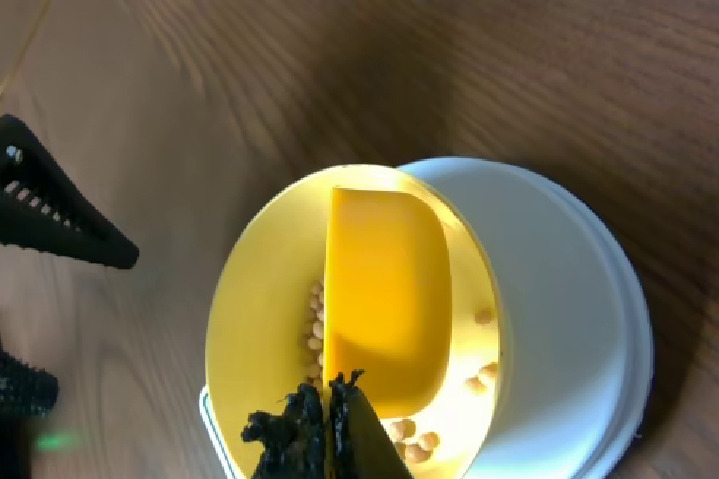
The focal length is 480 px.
Prompt: Determine the vertical component, in the gripper camera image, of the bright yellow scoop at 386,278's offset from the gripper's pointing line. [millimeters] No need to be exact. Number only. Positive means down.
Response: -19

Prompt: What side-to-side motion aligns the claw with the scale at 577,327? [millimeters] No need to be exact. Number only. Positive means right.
Response: 84

Prompt: Is the bright yellow scoop at 386,278 to the gripper's left or to its right?
Response: right

Prompt: Could you estimate how far the bright yellow scoop at 386,278 is from the camera? [millimeters] No need to be exact. Number only.
Response: 116

